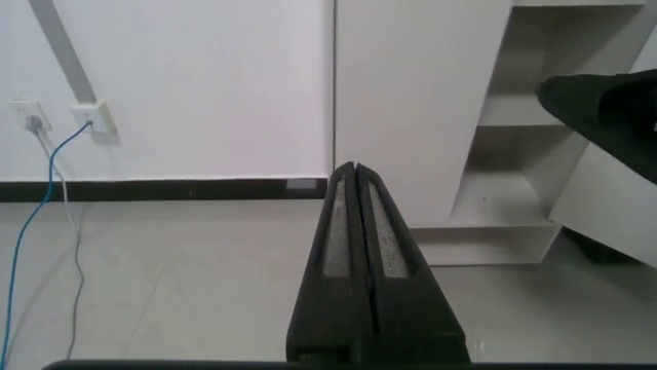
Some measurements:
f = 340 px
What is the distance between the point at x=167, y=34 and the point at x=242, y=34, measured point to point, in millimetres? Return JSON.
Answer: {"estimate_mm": 121}
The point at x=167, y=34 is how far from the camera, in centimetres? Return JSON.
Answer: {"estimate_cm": 53.9}
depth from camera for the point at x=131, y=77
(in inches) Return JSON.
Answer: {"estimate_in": 22.6}
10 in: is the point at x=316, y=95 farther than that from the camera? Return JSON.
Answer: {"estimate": true}
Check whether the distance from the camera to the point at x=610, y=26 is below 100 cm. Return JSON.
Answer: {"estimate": true}
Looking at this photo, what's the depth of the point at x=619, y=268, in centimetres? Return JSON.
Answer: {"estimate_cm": 61.7}
